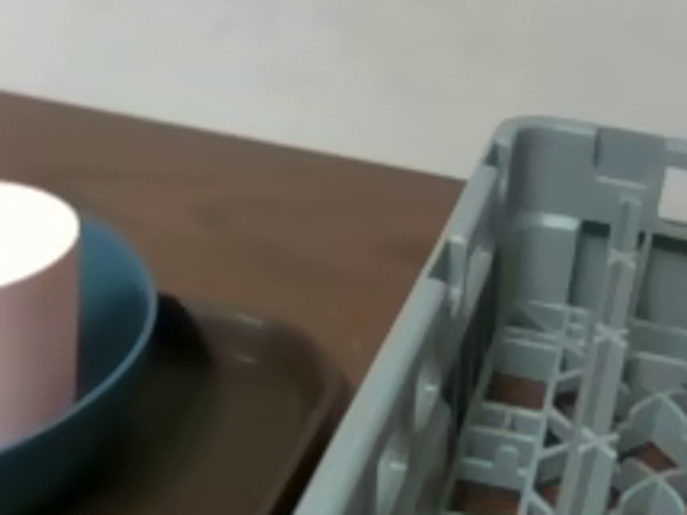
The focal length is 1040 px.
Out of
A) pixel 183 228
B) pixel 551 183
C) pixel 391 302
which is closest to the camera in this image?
pixel 551 183

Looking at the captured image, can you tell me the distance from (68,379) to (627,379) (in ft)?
0.713

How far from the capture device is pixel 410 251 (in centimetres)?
53.6

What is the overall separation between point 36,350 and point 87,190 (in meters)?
0.261

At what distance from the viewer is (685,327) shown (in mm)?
433

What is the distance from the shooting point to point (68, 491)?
36.3 cm

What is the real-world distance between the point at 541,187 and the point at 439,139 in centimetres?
19.1

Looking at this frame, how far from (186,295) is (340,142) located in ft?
0.610

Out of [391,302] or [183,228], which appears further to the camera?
[183,228]

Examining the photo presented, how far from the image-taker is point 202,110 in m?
0.655

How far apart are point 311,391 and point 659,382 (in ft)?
0.472

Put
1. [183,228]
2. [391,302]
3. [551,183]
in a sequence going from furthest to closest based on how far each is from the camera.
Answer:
[183,228] > [391,302] > [551,183]

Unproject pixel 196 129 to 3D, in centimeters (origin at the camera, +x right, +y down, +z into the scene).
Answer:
(-8.4, -7.6, 66.3)

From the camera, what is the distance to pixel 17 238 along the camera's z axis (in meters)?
0.351

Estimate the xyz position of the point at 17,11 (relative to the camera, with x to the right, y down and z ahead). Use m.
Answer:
(-0.186, -0.143, 0.668)

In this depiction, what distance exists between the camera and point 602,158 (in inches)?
16.44

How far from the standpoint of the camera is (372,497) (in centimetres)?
23.5

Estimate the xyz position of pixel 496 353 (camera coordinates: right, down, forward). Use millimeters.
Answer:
(65, 40, 427)

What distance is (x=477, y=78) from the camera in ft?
1.938

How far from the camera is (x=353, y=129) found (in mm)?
629

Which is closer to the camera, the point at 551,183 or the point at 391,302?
the point at 551,183

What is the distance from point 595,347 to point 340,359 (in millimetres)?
135
